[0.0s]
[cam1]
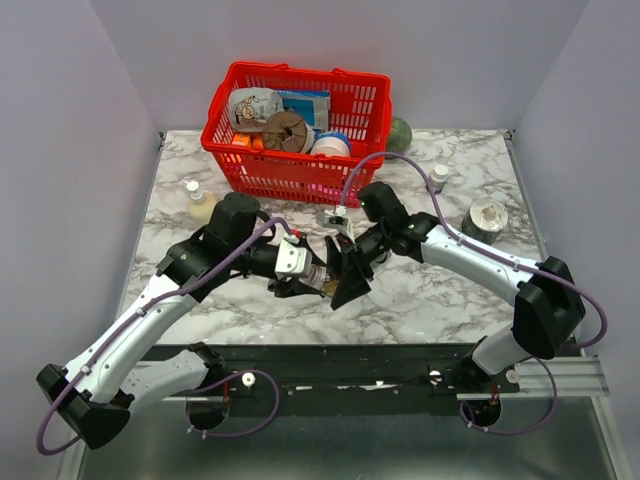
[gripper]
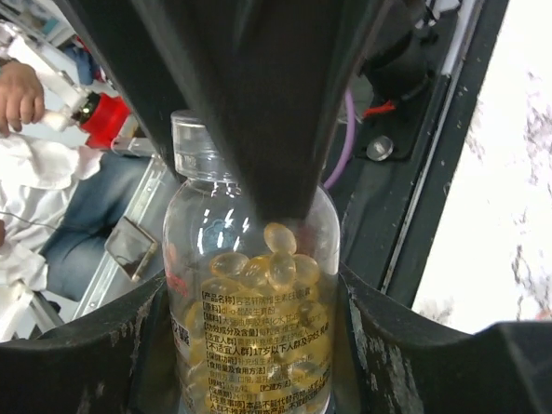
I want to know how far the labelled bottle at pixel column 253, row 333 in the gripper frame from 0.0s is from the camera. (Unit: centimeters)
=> around 8.8 cm
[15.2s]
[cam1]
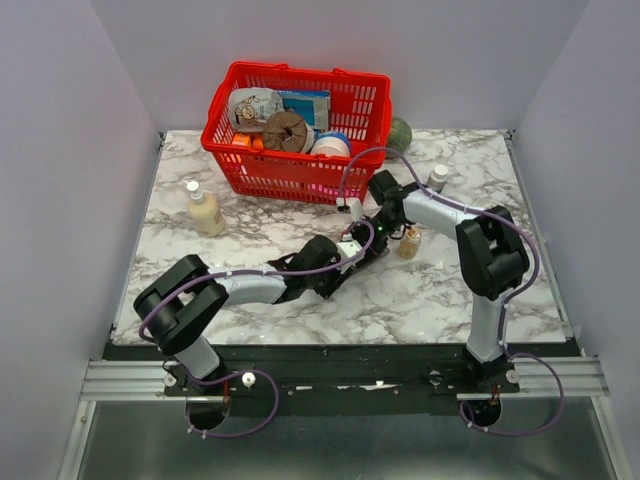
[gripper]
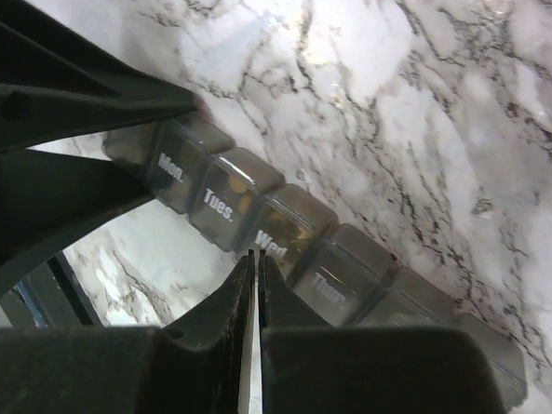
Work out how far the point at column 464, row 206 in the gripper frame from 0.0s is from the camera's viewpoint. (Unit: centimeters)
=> around 32.9 cm
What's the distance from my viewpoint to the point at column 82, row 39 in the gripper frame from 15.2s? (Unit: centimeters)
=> around 14.3 cm
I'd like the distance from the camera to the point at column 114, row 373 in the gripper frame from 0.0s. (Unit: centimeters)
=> around 7.0 cm
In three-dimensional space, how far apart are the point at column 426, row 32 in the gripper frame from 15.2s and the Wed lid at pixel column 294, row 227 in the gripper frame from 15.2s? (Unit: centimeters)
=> around 8.1 cm
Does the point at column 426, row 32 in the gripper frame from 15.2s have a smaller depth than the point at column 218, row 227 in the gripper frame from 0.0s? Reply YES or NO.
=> NO
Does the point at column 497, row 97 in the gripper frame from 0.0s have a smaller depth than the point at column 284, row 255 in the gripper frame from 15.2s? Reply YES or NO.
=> NO
